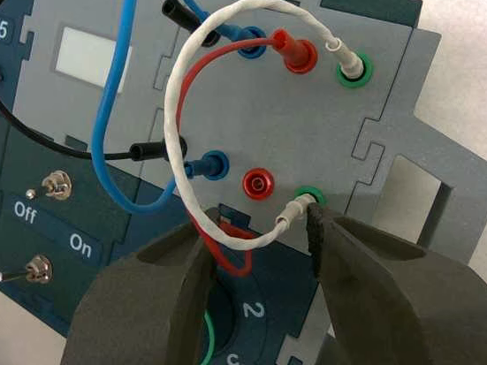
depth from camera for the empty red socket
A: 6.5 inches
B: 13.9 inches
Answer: A
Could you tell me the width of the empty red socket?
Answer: 0.6 inches
